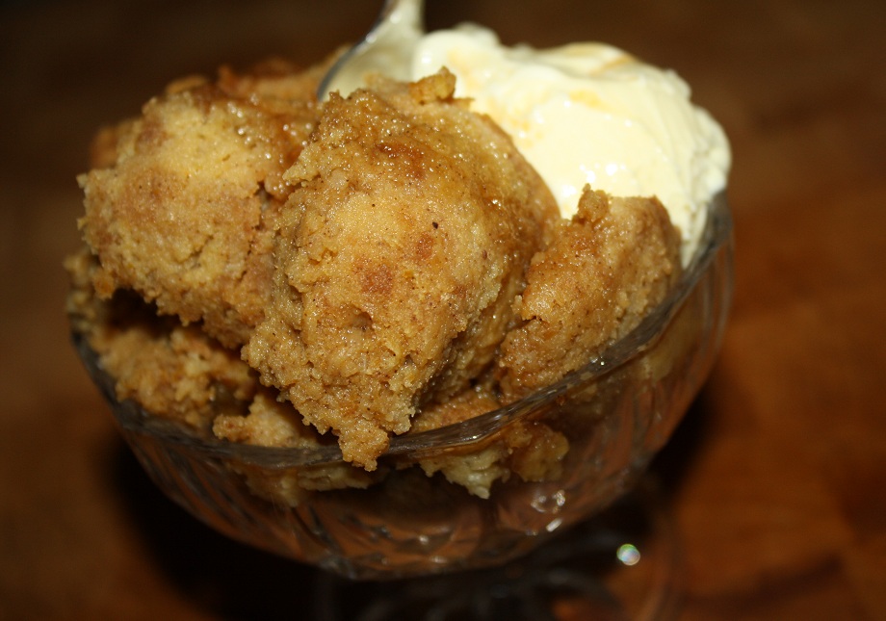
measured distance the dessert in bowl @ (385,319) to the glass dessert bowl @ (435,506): 3.7 centimeters
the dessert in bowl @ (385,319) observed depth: 20.4 centimeters
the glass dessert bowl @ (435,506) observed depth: 22.5 centimeters
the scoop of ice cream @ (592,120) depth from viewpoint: 23.5 centimeters
